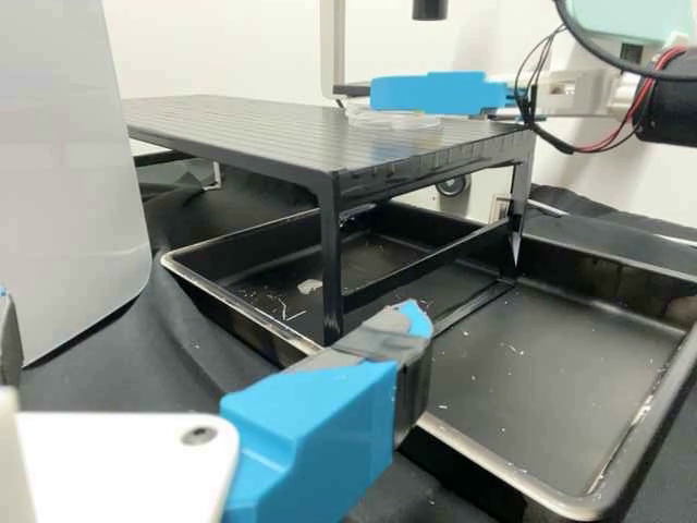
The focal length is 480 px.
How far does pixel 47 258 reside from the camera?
33.8 centimetres

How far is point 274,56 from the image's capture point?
3.271 feet

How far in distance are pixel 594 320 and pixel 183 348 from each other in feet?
1.073

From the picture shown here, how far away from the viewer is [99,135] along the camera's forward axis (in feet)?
1.196

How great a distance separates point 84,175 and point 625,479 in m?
0.375

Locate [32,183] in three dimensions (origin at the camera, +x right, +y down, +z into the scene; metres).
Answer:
(-0.203, -0.051, 0.320)

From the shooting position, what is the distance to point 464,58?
774mm

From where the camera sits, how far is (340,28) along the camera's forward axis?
657 millimetres

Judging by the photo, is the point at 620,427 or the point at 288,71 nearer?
the point at 620,427

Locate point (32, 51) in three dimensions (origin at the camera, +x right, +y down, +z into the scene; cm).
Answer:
(-19.5, -13.2, 30.8)

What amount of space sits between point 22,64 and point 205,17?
78.3 cm

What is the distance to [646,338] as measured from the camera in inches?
15.22

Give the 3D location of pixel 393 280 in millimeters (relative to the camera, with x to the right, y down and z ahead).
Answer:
(32, 12, 324)

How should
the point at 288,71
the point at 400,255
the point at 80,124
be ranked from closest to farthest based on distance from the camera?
1. the point at 80,124
2. the point at 400,255
3. the point at 288,71

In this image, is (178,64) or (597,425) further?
(178,64)

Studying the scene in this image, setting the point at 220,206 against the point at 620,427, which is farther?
the point at 220,206

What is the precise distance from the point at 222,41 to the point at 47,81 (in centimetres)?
76.5

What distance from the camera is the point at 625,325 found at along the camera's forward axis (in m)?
0.405

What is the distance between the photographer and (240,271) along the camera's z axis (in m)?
0.481

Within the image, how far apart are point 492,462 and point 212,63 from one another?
1002 millimetres

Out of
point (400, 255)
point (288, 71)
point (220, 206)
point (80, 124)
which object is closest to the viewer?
point (80, 124)

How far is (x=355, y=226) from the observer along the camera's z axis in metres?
0.591

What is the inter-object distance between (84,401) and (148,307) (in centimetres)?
10.3
